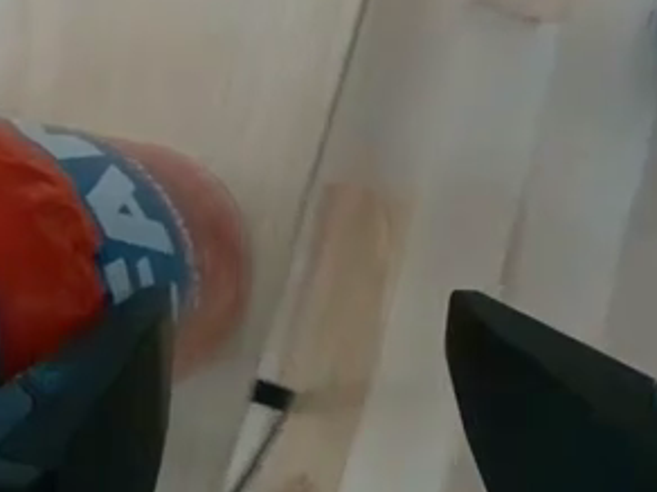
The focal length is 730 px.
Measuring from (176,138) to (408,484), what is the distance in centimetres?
22.1

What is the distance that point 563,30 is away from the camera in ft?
1.084

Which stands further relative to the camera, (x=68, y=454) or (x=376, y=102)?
(x=376, y=102)

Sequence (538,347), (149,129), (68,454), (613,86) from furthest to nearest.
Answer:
(613,86) > (149,129) > (538,347) > (68,454)

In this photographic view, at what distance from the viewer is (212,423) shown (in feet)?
0.681

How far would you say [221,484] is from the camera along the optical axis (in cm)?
21.1

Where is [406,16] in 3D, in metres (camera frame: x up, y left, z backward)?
(0.106, -0.035, -0.336)

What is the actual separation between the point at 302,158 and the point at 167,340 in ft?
0.360

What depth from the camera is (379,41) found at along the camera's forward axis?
0.338 meters

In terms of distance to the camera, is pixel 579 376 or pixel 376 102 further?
pixel 376 102

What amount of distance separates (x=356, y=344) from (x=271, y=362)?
42 mm

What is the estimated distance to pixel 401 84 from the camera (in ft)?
1.112

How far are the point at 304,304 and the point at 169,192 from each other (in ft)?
0.692

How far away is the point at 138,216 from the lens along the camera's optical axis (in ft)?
0.405

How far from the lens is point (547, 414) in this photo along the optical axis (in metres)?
0.082

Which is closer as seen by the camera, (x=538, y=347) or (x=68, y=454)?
(x=68, y=454)

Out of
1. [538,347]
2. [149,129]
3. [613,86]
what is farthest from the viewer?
[613,86]

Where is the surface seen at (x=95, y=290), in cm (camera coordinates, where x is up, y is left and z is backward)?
(-0.7, 3.4, -10.4)

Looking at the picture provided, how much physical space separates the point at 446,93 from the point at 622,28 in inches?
3.12

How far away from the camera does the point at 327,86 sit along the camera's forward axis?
7.72 inches

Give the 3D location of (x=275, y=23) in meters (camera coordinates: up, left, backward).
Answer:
(0.061, 0.015, -0.196)

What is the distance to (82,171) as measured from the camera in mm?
115

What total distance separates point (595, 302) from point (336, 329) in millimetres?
115
